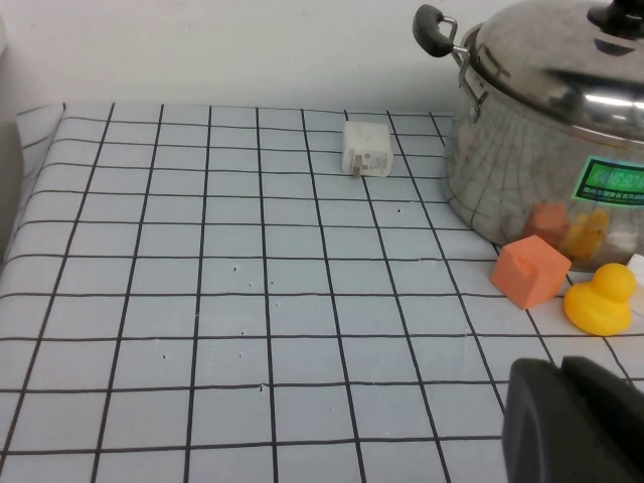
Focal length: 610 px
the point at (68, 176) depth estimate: 55.0 centimetres.
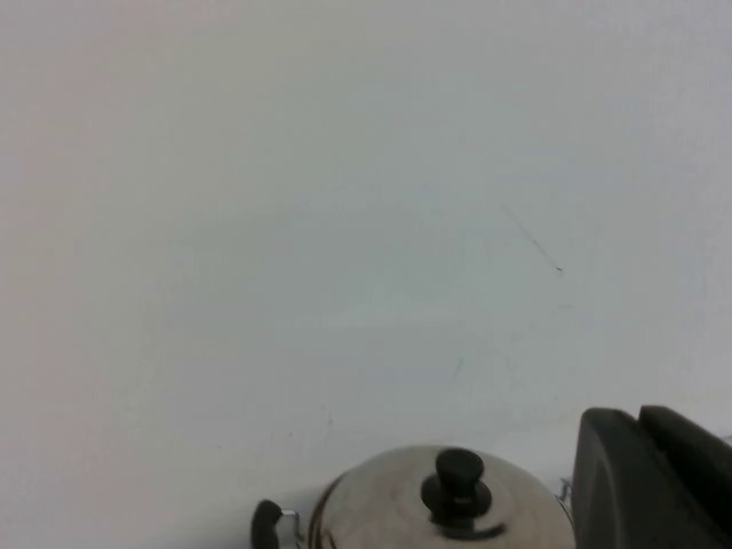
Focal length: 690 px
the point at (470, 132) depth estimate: 63.4 centimetres.
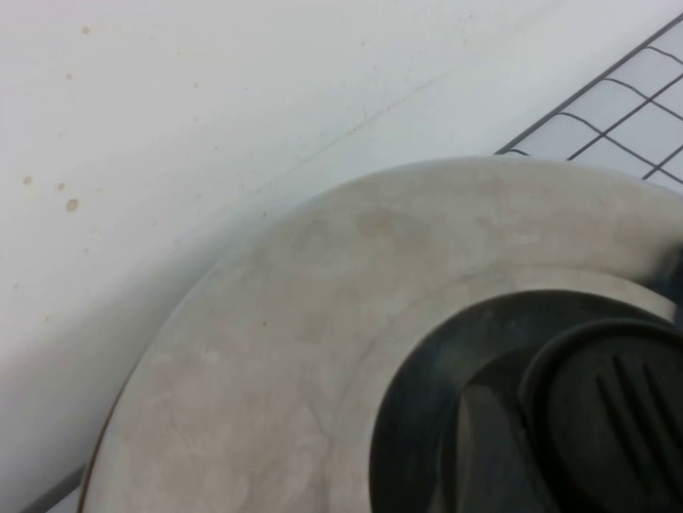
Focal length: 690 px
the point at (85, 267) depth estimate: 29.2 centimetres.
